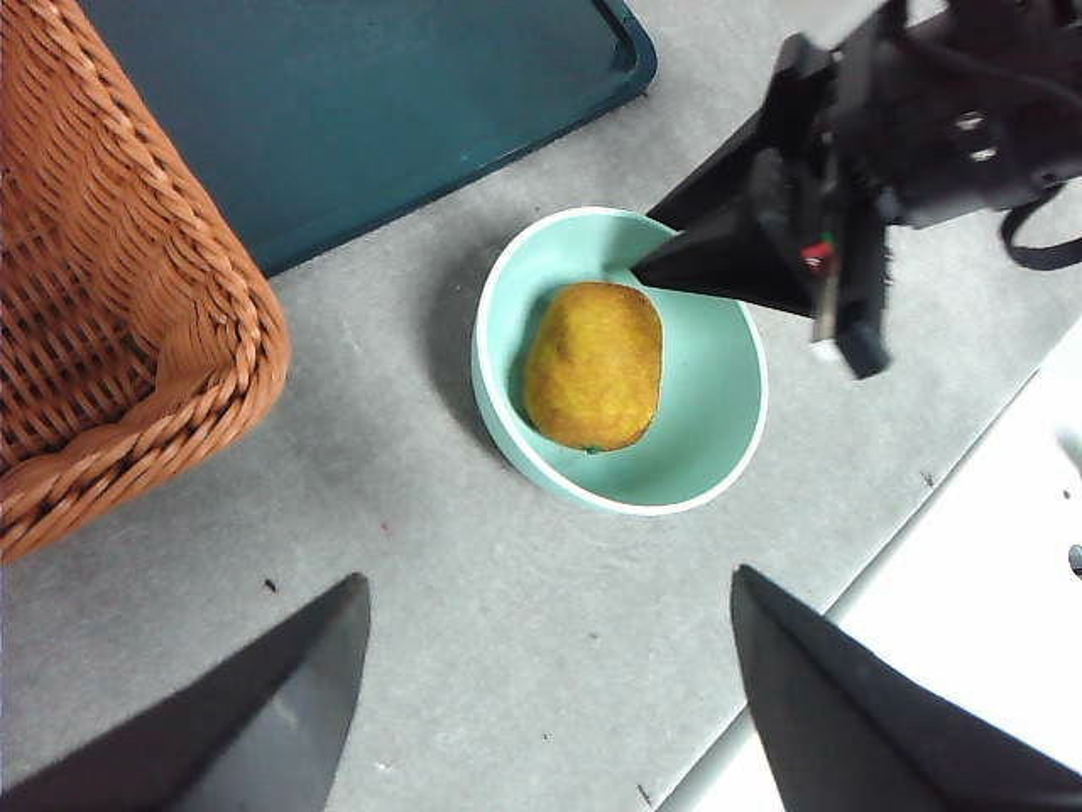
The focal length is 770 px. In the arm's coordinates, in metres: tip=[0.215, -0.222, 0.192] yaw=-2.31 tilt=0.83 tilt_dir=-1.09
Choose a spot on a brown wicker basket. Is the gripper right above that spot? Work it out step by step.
Brown wicker basket: at (144, 351)
Where the gripper would land: (389, 673)
Gap right in the image ≈ -0.093 m
Gap up in the image ≈ 0.099 m
Image right, in the arm's axes = (cos(yaw), sin(yaw)) = (cos(-2.31), sin(-2.31)) = (-0.674, -0.739)
Image up, in the arm's axes = (-sin(yaw), cos(yaw)) = (0.739, -0.674)
Move = gap right × image right + gap up × image up = -0.093 × (-0.674, -0.739) + 0.099 × (0.739, -0.674) = (0.136, 0.002) m
Target = tip + move = (0.215, -0.222) + (0.136, 0.002) = (0.351, -0.220) m
Distance to move = √(0.136² + 0.002²) = 0.136 m
Lined up (within 0.02 m)? 0.136 ≥ 0.02, so no
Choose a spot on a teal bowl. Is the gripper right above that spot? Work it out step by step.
Teal bowl: at (700, 440)
Where the gripper would land: (389, 673)
Gap right in the image ≈ 0.112 m
Gap up in the image ≈ 0.089 m
Image right, in the arm's axes = (cos(yaw), sin(yaw)) = (cos(-2.31), sin(-2.31)) = (-0.674, -0.739)
Image up, in the arm's axes = (-sin(yaw), cos(yaw)) = (0.739, -0.674)
Move = gap right × image right + gap up × image up = 0.112 × (-0.674, -0.739) + 0.089 × (0.739, -0.674) = (-0.010, -0.143) m
Target = tip + move = (0.215, -0.222) + (-0.010, -0.143) = (0.205, -0.365) m
Distance to move = √((-0.010)² + (-0.143)²) = 0.143 m
Lined up (within 0.02 m)? 0.143 ≥ 0.02, so no
